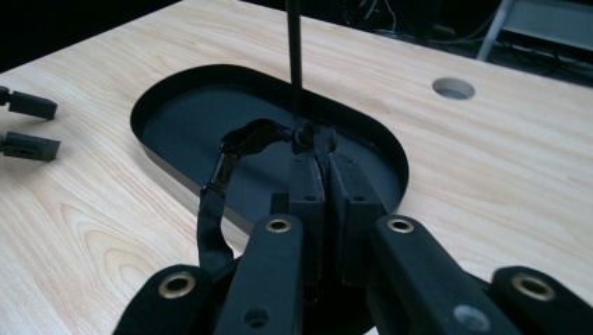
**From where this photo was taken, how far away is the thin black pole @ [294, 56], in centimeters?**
Depth: 28.2 centimeters.

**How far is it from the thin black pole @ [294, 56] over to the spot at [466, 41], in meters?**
Roughly 1.798 meters in a straight line.

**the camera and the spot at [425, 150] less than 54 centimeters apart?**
Yep.

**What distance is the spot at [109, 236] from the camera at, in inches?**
It's 9.8 inches away.

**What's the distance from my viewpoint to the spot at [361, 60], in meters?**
The depth is 0.423 meters.

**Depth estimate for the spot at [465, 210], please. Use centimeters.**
It's 25.1 centimeters away.

